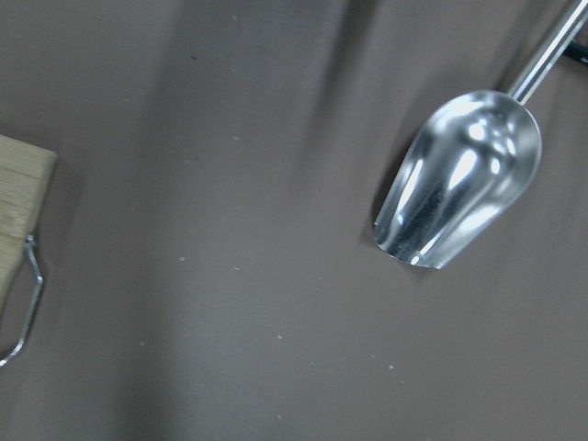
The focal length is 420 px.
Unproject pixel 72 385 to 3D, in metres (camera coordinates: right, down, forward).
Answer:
(-0.173, 0.129, 0.328)

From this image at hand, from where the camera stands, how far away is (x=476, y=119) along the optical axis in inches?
12.86

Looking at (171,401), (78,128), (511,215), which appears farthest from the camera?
(511,215)

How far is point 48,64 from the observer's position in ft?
1.01

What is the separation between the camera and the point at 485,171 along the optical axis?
33.6cm

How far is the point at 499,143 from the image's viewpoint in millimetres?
332

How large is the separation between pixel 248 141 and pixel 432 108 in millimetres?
156

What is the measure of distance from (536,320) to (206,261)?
0.30 meters

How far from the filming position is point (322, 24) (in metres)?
0.34

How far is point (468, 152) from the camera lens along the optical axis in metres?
0.34

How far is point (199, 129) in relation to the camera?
1.073 ft

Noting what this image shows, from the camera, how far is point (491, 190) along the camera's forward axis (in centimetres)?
33.6

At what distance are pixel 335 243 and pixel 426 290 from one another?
0.09 metres

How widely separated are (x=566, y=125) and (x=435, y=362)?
9.48 inches

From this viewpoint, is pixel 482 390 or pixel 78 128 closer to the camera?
pixel 78 128

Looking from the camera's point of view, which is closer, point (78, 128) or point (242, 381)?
point (78, 128)

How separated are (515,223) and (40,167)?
0.38 metres

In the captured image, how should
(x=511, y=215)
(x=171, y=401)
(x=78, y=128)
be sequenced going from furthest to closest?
(x=511, y=215)
(x=171, y=401)
(x=78, y=128)

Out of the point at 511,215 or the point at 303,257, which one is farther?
the point at 511,215

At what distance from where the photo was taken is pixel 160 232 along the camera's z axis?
12.95 inches

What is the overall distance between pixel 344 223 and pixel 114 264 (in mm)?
183

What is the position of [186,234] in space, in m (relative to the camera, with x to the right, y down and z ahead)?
(-0.085, 0.012, 0.332)

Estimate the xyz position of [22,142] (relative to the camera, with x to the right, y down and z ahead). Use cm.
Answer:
(-19.0, -5.3, 29.5)
